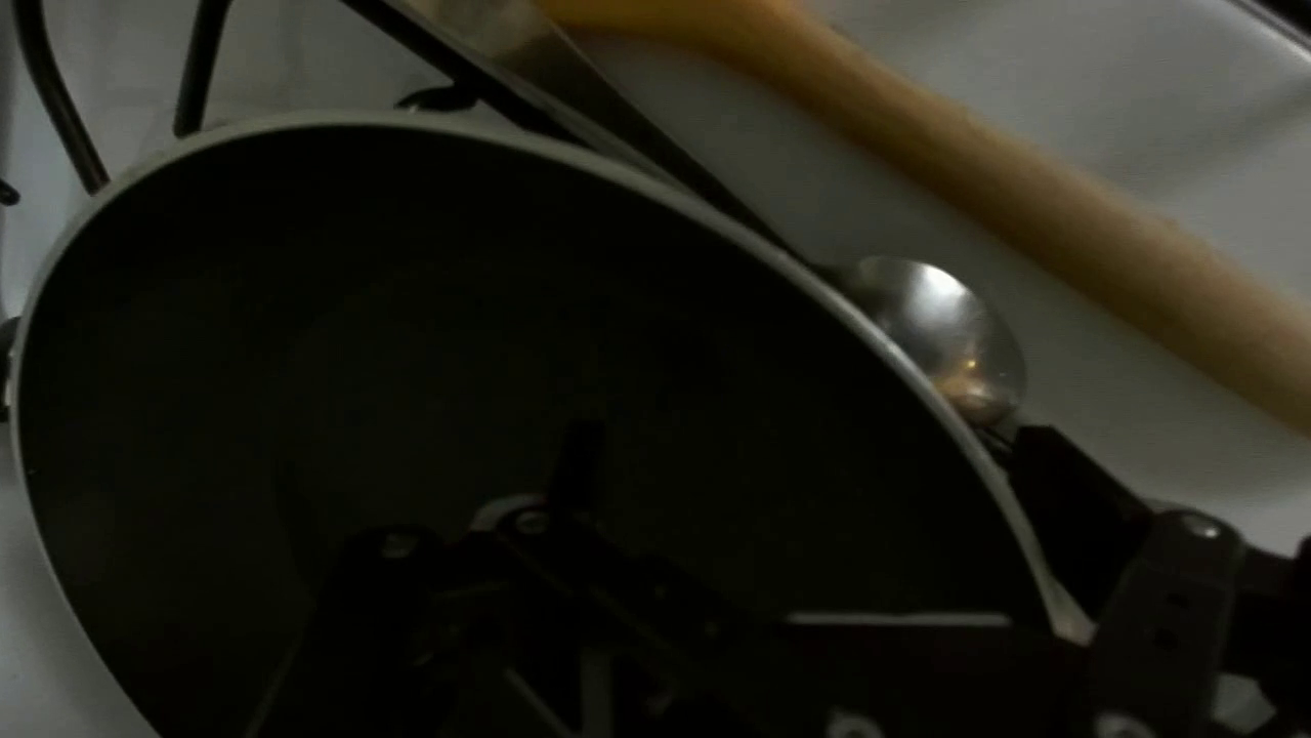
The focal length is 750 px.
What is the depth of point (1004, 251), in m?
0.177
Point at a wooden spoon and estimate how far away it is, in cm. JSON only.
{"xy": [1122, 254], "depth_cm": 16.2}
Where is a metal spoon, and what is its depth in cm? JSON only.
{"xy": [930, 314], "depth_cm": 18.4}
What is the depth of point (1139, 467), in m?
0.188
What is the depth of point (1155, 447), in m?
0.185
